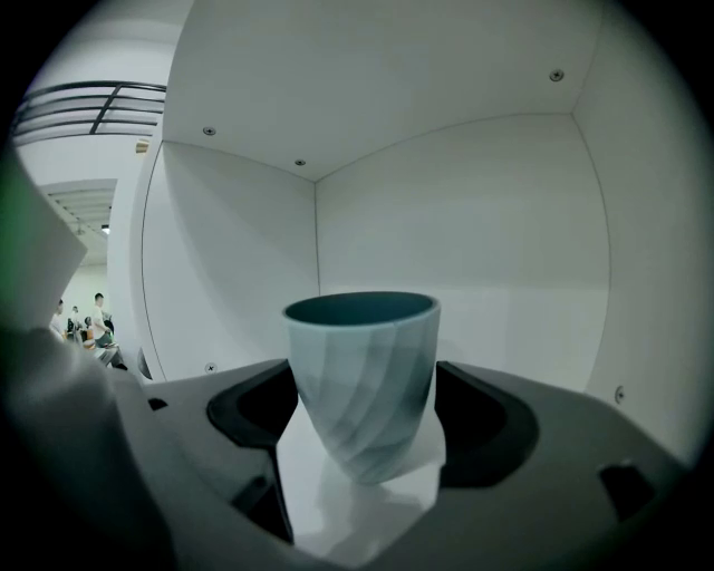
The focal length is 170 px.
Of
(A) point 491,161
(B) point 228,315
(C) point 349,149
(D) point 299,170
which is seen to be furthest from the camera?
(D) point 299,170

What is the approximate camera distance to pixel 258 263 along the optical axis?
0.638ft

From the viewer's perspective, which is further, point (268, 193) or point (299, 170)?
point (299, 170)

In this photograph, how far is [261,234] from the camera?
19.6cm

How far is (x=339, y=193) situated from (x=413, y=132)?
0.13 m

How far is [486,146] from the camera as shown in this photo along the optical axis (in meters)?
0.12

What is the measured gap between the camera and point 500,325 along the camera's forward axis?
0.13 meters

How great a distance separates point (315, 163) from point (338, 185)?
0.155 feet

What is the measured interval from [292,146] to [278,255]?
143 millimetres

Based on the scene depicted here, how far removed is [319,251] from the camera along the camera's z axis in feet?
0.88

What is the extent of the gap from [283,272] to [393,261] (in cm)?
14.9

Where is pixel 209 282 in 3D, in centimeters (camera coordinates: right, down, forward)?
(-16.5, 0.0, 14.9)

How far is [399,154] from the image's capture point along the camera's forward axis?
0.565 feet

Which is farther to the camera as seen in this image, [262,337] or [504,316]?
[262,337]

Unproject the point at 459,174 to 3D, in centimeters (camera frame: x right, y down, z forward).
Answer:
(10.1, -11.1, 14.0)

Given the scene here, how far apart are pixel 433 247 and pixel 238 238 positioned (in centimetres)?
22.4

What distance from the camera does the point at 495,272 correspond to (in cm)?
13.4

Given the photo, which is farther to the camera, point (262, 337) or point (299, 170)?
point (299, 170)

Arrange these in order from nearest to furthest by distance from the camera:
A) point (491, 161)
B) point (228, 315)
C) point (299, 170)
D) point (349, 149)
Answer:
point (491, 161) < point (228, 315) < point (349, 149) < point (299, 170)

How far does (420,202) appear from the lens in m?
0.17

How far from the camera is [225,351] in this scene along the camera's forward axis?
6.27 inches

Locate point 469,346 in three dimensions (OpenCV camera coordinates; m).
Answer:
(0.116, 0.067, 0.154)

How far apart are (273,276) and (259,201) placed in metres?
0.10
